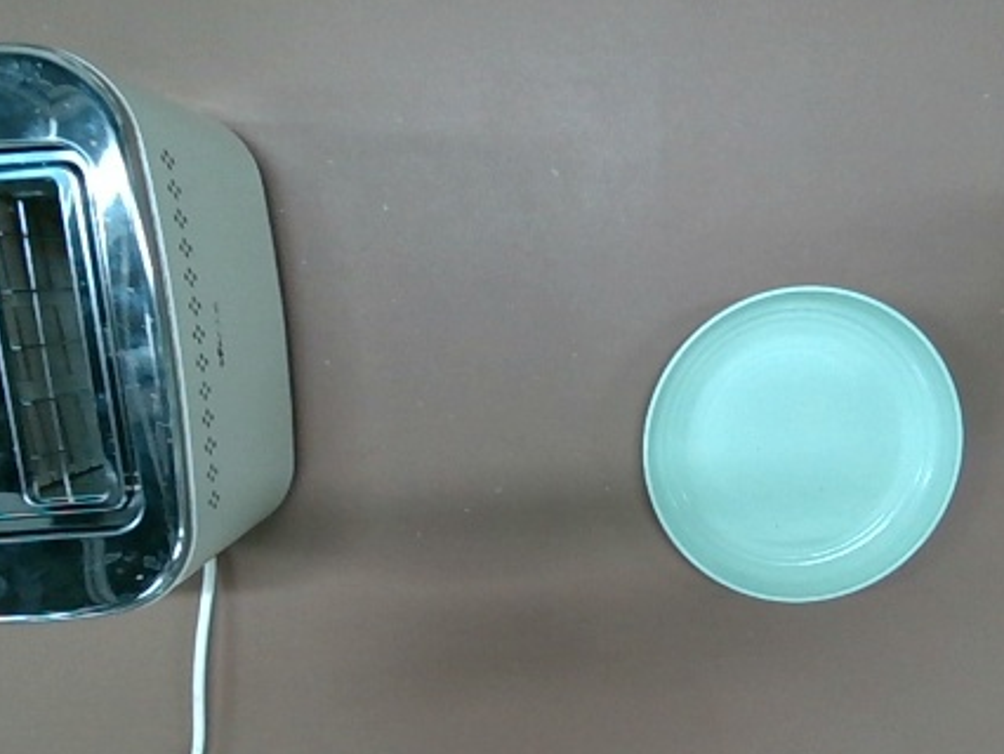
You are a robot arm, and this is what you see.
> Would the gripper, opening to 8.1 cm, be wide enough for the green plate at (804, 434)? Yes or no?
no
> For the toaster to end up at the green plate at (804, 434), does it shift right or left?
right
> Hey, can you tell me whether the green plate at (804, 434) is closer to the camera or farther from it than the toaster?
farther
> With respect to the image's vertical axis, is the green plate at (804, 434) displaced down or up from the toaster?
down
